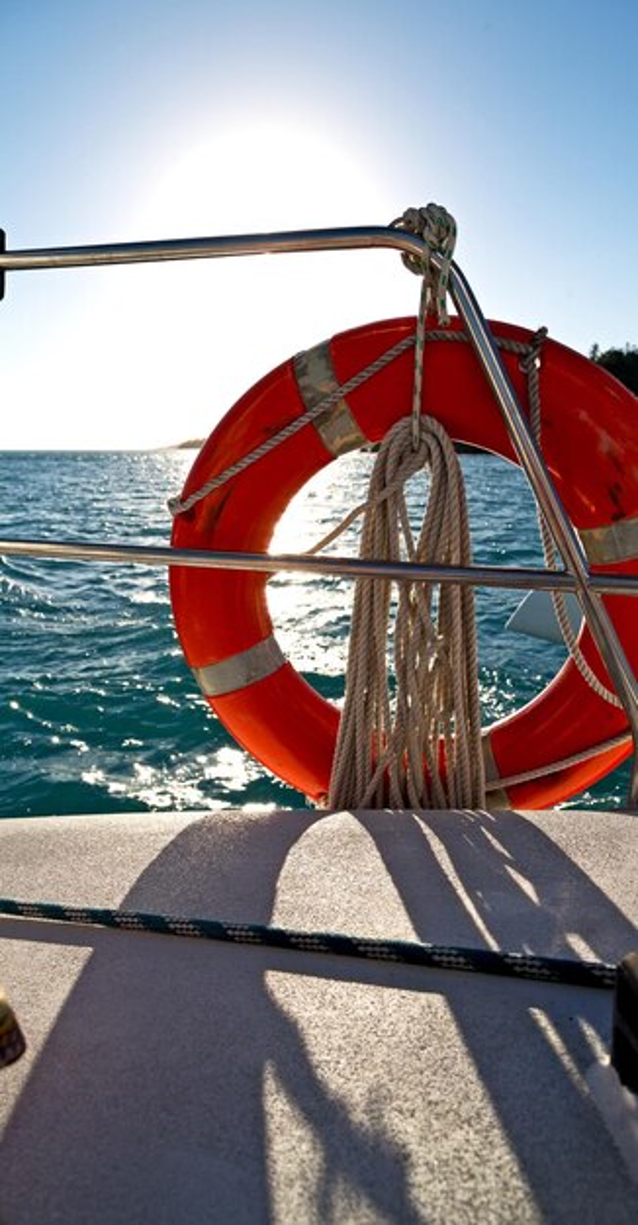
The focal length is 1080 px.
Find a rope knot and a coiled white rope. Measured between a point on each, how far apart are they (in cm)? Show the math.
Rope knot: at (437, 243), depth ≈ 138.9 cm
Coiled white rope: at (423, 640), depth ≈ 166.6 cm
Gap in the image plane ≈ 51.7 cm
Depth gap = 166.6 - 138.9 = 27.7 cm
Distance = sqrt(gap in the image plane^2 + depth gap^2) = sqrt(51.7^2 + 27.7^2) = 58.7 cm
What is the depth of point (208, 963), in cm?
115.6
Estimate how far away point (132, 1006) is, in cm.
110.1
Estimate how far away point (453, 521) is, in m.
1.64
